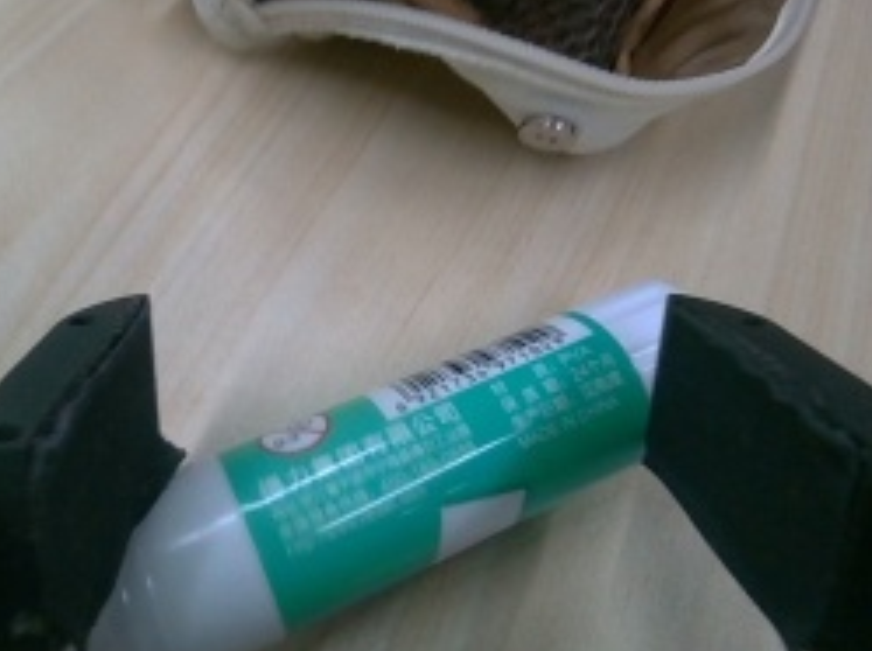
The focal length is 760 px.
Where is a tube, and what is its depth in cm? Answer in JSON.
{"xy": [288, 523], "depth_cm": 9.8}
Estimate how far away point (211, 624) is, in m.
0.08
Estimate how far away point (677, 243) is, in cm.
14.9
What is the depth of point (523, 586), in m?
0.12
